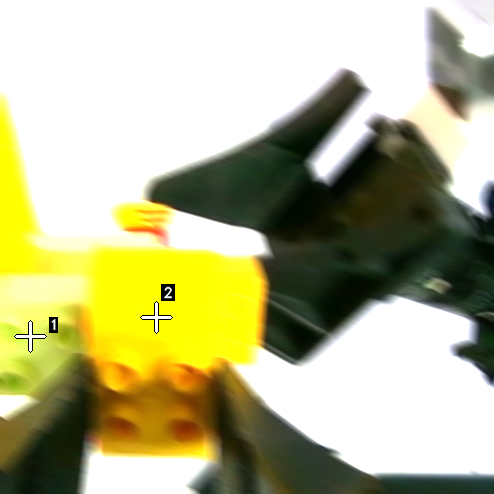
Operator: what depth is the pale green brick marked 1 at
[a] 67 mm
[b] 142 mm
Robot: b
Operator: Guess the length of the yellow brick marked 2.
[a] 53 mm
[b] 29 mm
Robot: a
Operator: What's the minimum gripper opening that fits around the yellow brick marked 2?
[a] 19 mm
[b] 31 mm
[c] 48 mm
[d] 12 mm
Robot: b
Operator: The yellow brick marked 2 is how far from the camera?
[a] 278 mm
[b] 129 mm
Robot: b
